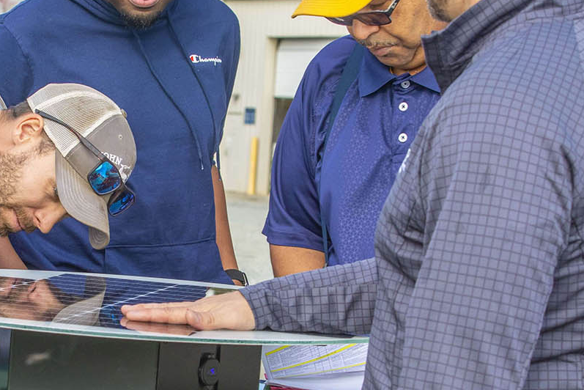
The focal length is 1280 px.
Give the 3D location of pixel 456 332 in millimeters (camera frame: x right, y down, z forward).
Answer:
(194, 163, 1537)

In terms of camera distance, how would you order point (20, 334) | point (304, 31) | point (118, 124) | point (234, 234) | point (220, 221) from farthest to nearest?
point (304, 31) → point (234, 234) → point (220, 221) → point (118, 124) → point (20, 334)

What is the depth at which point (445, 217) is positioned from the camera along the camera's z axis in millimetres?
1559

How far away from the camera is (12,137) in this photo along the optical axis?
2.67 metres

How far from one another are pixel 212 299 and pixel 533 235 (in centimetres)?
77

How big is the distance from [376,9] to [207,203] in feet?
2.61

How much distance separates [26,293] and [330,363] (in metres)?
0.66

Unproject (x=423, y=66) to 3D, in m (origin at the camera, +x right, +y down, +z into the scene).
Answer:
(0.28, -0.28, 2.85)

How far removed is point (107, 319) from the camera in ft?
6.45

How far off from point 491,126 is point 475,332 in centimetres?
24

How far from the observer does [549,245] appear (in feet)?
5.04

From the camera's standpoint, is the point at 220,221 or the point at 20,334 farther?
the point at 220,221

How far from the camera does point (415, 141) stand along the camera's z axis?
5.56 feet

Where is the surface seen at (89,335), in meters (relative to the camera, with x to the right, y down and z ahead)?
(-0.30, 0.21, 1.88)

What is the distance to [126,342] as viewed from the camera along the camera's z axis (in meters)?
1.94

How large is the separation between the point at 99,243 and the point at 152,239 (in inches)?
12.7

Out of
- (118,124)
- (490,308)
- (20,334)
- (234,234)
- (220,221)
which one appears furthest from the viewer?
(234,234)

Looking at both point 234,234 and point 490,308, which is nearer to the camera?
point 490,308

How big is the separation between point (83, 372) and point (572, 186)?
2.66 feet

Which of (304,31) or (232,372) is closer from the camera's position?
(232,372)

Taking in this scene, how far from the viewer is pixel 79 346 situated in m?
1.95

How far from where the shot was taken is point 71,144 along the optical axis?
257 centimetres

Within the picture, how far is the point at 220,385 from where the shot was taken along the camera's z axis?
206cm
